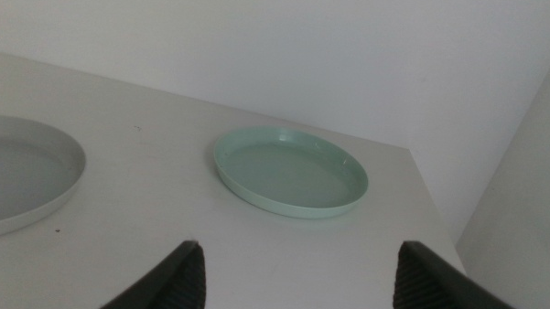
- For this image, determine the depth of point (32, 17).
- Roughly 61.5 centimetres from the viewpoint.
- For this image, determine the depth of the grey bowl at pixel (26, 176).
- Roughly 38.8 centimetres from the viewpoint.
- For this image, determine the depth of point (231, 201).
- Roughly 42.8 centimetres from the viewpoint.
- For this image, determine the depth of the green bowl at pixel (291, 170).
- Roughly 51.3 centimetres from the viewpoint.
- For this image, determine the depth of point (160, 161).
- Roughly 46.7 centimetres from the viewpoint.
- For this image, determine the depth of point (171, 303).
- Roughly 8.6 centimetres from the viewpoint.
